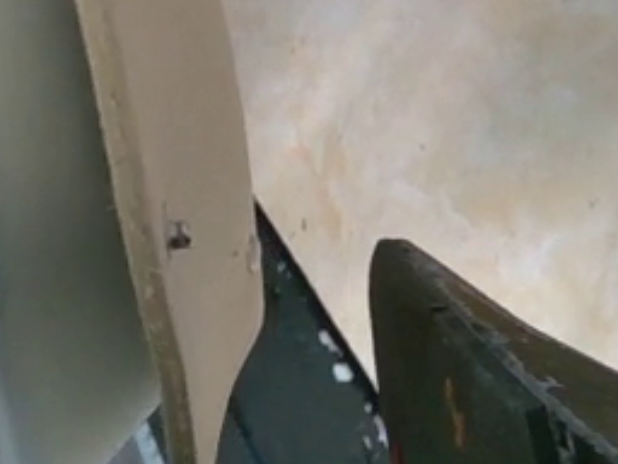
Tell me the distance from the viewpoint to the point at column 445, row 448. (Unit: inches) Number only.
Answer:
4.5
Which object lies further away from the lens, the point at column 269, row 187 or the point at column 44, row 267?
Answer:
point at column 269, row 187
Measure how far the point at column 269, row 187 and the point at column 611, row 457 are from each other. (Unit: inches) Number only.
Answer:
16.1
How far is the point at column 10, row 245 from where the picture was taken, in inches? Number only.
Answer:
5.2
What's the camera's distance to the point at column 175, row 296, in inches? Number only.
Answer:
5.4
Give me the depth of the point at column 611, row 457. (Unit: inches) Number only.
Answer:
3.1
